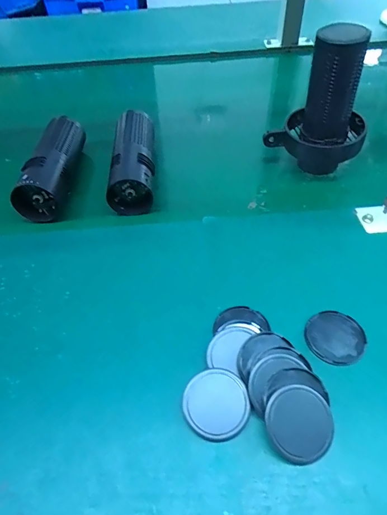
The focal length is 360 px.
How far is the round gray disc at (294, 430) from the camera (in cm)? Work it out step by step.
Edges: (299, 384), (299, 465)
True size ≈ 5.9 cm
Apparent size = 465 - 384 = 81 px
Distance from the camera = focal length * true size / apparent size = 360 * 5.9 / 81 = 26.2 cm
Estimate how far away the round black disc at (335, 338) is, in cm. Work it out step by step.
Edges: (304, 339), (366, 339)
True size ≈ 5.5 cm
Apparent size = 366 - 304 = 62 px
Distance from the camera = focal length * true size / apparent size = 360 * 5.5 / 62 = 31.9 cm
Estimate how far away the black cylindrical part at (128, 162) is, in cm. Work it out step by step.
Edges: (135, 110), (128, 215)
True size ≈ 14.0 cm
Apparent size = sqrt((135 - 128)^2 + (215 - 110)^2) = 105 px
Distance from the camera = focal length * true size / apparent size = 360 * 14.0 / 105 = 48.0 cm
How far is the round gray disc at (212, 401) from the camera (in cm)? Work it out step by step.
Edges: (216, 368), (216, 442)
True size ≈ 5.7 cm
Apparent size = 442 - 368 = 74 px
Distance from the camera = focal length * true size / apparent size = 360 * 5.7 / 74 = 27.7 cm
